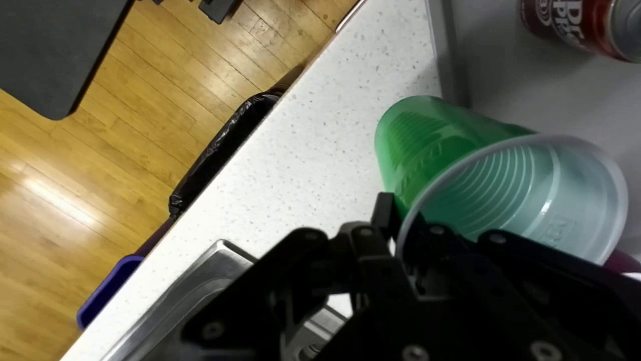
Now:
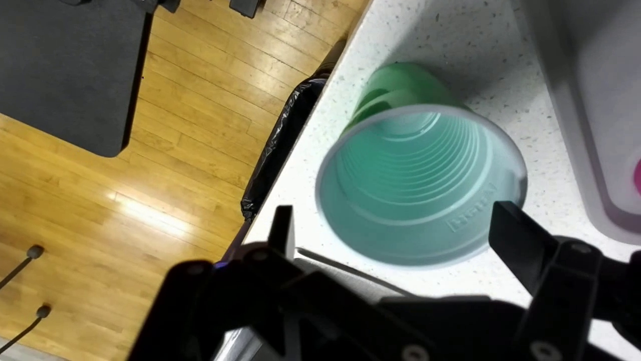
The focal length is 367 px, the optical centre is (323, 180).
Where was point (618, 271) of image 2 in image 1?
on the gripper
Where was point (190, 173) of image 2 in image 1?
[118, 160]
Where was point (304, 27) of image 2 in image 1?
[267, 46]
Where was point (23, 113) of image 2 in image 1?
out of view
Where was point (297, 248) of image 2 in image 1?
[223, 240]
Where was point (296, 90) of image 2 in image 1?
[249, 101]
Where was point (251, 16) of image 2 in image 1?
[218, 22]
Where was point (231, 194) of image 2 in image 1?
[157, 190]
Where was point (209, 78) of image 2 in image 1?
[161, 70]
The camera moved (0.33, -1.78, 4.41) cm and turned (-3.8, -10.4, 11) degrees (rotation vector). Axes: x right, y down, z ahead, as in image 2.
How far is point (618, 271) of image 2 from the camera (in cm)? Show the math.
Same point in image 1: it moves with the camera, so can't triangulate
Estimated depth ≈ 11.4 cm
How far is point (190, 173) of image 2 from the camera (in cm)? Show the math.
Same point in image 1: (118, 160)
Lens distortion: small
With the camera's turn undone = (118, 160) rotated by (3.8, 10.4, -11) degrees = (195, 169)
Parallax in x = 195 − 190 = 5 px, too small to triangulate
Estimated depth ≈ 133.9 cm
